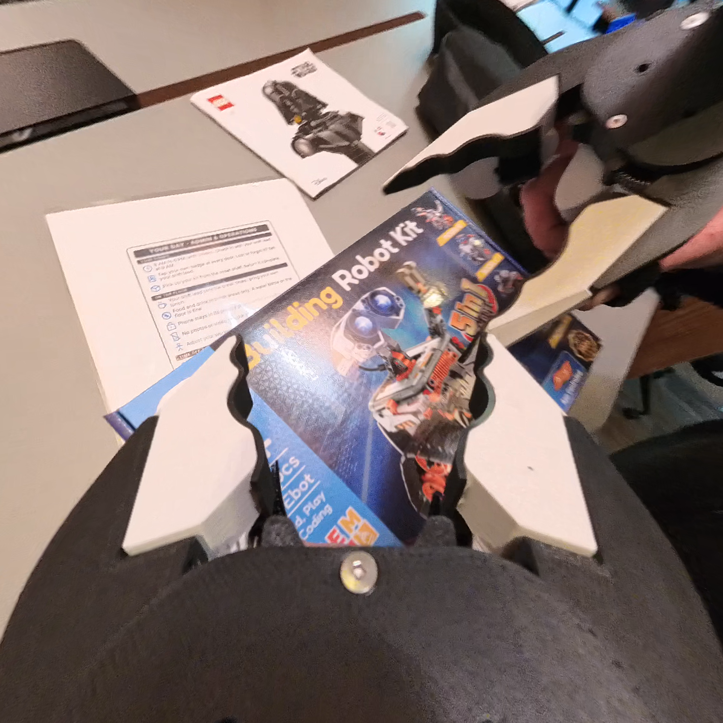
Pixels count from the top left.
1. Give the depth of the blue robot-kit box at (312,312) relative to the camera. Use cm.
22.0 cm
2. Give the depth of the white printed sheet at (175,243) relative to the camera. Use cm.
27.2 cm
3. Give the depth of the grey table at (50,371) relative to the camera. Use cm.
21.5 cm
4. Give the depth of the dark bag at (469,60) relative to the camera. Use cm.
36.0 cm
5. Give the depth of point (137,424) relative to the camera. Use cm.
16.9 cm
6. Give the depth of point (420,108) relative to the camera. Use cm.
44.0 cm
